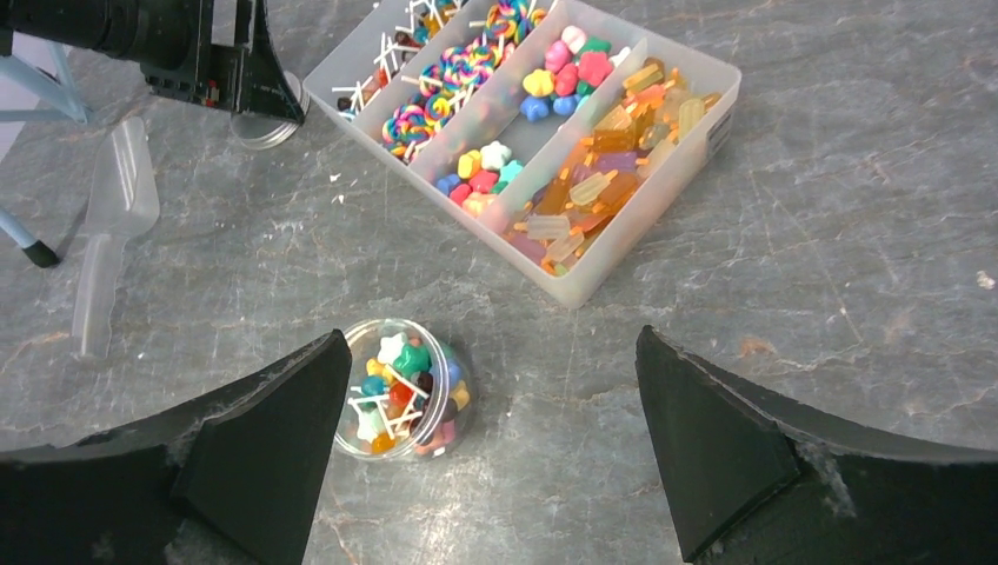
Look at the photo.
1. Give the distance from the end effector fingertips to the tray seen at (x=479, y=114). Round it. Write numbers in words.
twenty-six centimetres
